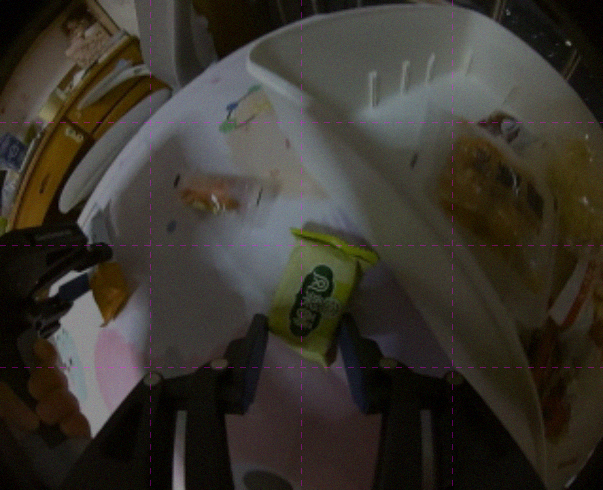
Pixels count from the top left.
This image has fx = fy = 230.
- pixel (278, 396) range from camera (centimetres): 13.1
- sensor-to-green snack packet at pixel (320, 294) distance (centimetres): 10.9
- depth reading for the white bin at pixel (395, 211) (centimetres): 6.5
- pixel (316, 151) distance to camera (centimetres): 9.5
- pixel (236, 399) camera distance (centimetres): 6.4
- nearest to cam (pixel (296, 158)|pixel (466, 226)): pixel (466, 226)
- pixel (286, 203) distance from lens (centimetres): 15.1
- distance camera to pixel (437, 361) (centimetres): 11.8
